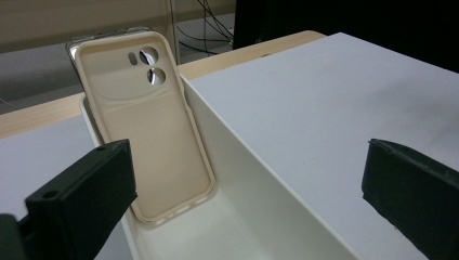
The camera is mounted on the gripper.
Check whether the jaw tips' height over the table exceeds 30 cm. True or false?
False.
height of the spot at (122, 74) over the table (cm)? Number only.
11.0
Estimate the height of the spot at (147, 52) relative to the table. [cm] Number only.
12.1
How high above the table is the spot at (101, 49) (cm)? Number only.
13.0
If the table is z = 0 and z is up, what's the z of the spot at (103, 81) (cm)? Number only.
10.8
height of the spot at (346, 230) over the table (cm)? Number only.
0.0
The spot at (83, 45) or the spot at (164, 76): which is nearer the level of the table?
spot at (164, 76)
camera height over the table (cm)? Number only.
22.0
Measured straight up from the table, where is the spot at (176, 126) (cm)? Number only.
6.3
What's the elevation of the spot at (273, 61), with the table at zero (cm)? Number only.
0.0
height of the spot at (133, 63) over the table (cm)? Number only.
11.5
